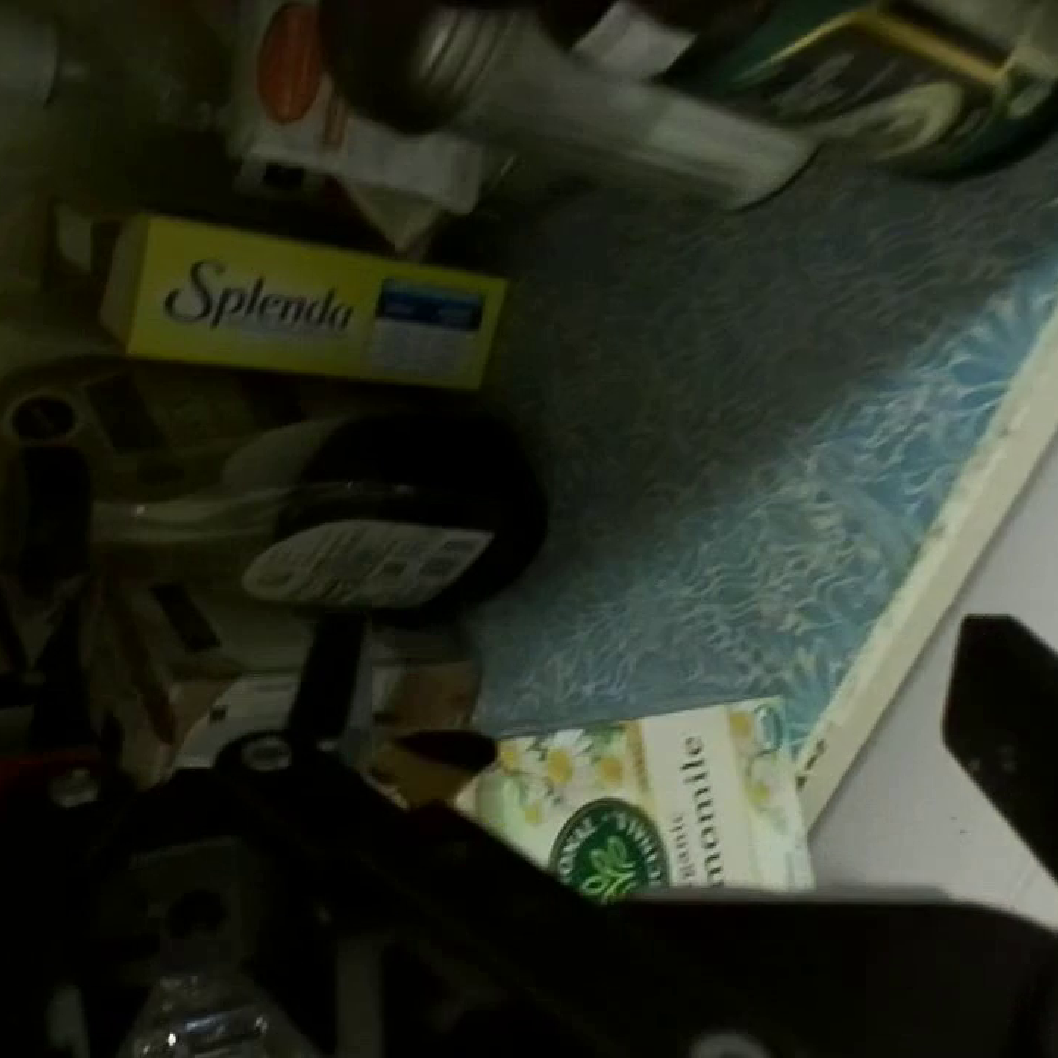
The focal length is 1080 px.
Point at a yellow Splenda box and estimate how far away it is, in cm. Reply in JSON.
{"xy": [301, 309], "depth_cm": 38.4}
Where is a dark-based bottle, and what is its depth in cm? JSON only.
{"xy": [412, 515], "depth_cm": 37.1}
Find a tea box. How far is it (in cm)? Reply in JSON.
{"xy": [648, 794], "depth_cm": 28.3}
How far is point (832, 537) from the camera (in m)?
0.310
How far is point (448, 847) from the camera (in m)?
0.093
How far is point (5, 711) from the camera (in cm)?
44.3
